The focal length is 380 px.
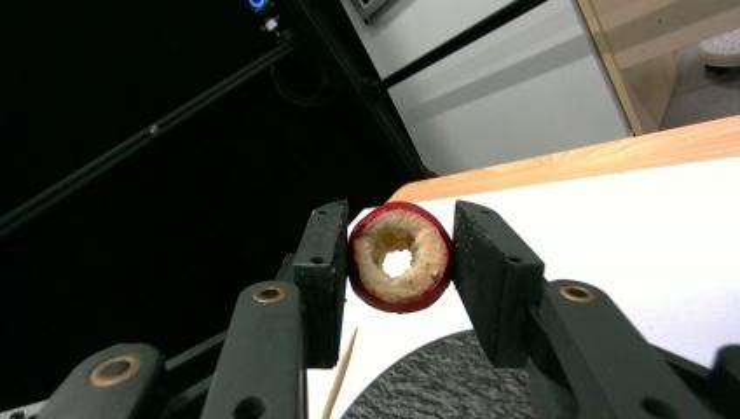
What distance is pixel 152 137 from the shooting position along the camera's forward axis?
1.203 metres

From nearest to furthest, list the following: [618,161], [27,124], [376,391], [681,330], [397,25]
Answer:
1. [681,330]
2. [376,391]
3. [618,161]
4. [27,124]
5. [397,25]

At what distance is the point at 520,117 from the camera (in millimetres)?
1640

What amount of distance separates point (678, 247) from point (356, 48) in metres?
1.514

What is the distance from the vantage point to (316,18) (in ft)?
4.815

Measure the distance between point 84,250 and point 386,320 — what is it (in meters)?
1.127

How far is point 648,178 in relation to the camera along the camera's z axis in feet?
1.020

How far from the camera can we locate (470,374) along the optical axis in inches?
9.54

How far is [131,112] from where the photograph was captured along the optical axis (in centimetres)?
119.3

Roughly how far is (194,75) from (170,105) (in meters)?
0.142

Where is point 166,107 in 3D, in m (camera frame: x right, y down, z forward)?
(-0.672, -0.343, 1.255)

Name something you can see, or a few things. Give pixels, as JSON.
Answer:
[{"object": "cored red fruit ring", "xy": [398, 257]}]

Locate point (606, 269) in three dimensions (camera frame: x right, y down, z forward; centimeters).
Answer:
(16.7, 4.2, 26.4)

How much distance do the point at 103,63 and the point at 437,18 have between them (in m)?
1.213

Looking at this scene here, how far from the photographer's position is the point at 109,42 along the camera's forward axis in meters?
1.173

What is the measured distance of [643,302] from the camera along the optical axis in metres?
0.228

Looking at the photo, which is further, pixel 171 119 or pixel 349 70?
pixel 349 70

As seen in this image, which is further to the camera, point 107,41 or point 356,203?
point 356,203
